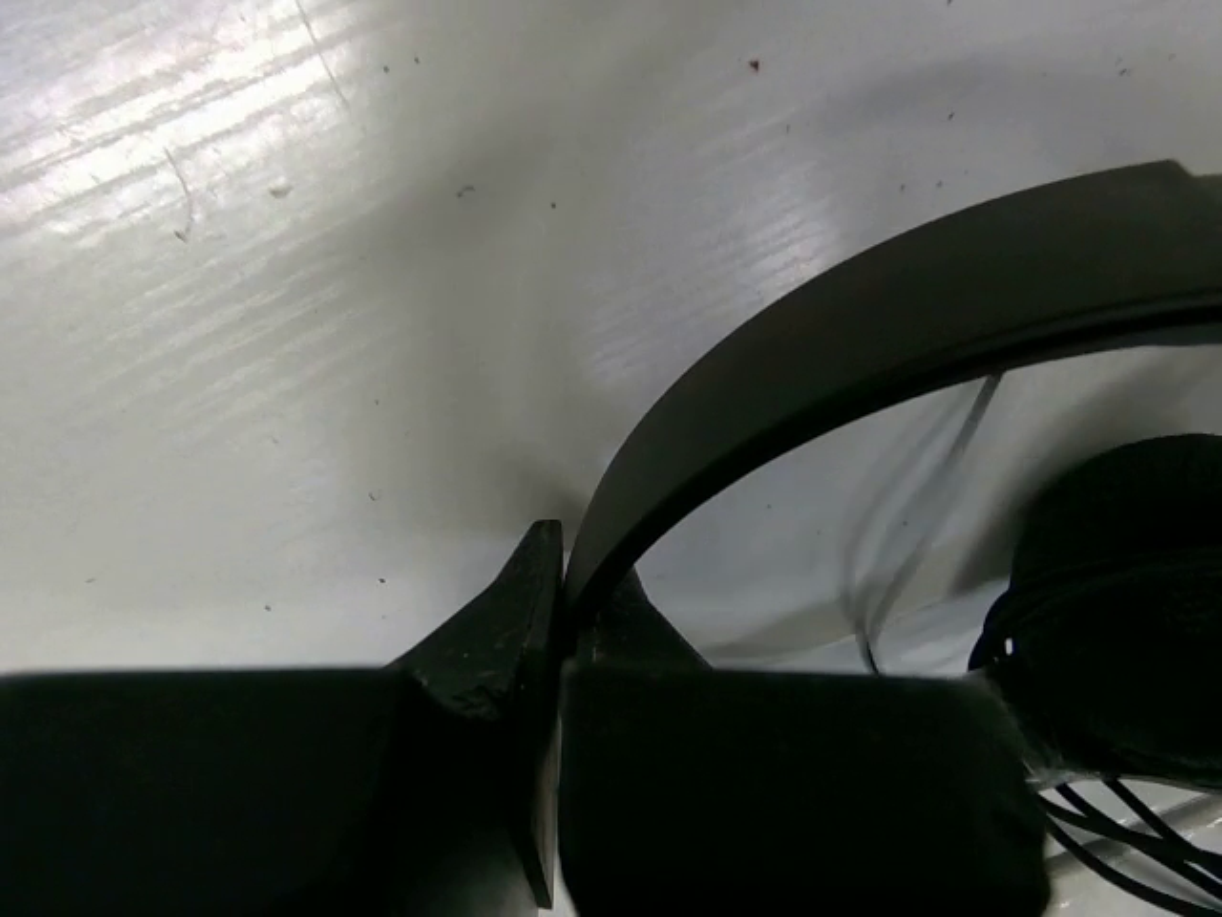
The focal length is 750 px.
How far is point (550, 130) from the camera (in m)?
0.113
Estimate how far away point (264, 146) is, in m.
0.107
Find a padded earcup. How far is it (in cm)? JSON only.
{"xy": [1110, 610], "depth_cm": 15.0}
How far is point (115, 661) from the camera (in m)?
0.150
